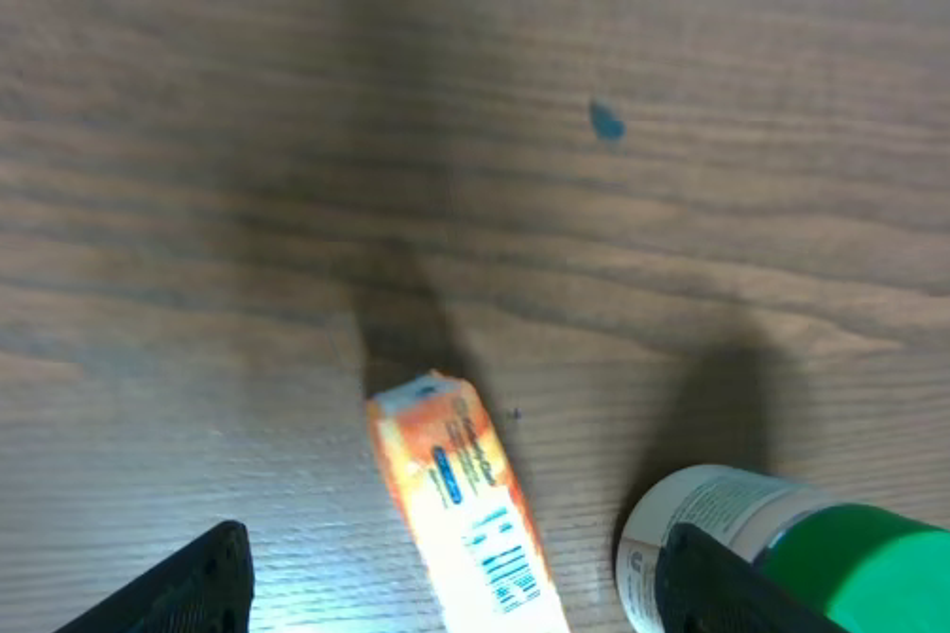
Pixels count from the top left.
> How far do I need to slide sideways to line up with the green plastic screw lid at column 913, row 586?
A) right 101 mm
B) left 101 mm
A
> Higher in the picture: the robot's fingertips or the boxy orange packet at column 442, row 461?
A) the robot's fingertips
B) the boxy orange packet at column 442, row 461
B
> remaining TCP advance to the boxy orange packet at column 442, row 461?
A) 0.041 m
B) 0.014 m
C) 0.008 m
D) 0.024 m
A
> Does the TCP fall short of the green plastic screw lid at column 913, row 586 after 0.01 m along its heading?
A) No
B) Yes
B
